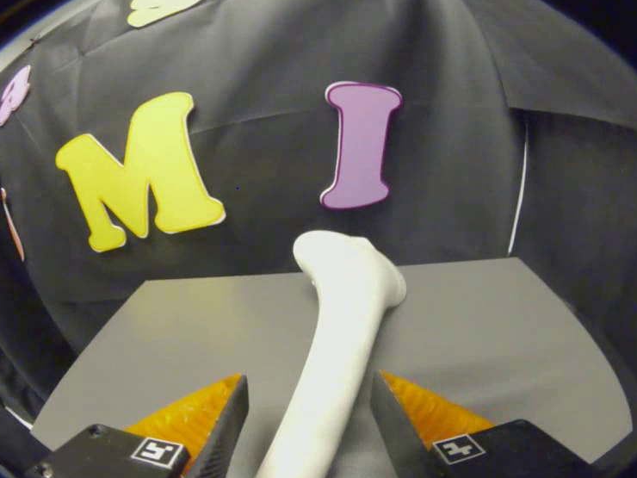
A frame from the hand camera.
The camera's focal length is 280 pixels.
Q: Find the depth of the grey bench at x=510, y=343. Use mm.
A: 142 mm or so.
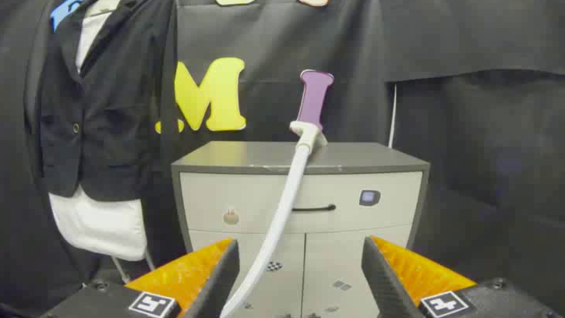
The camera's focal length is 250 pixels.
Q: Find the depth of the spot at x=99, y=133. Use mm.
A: 476 mm or so.
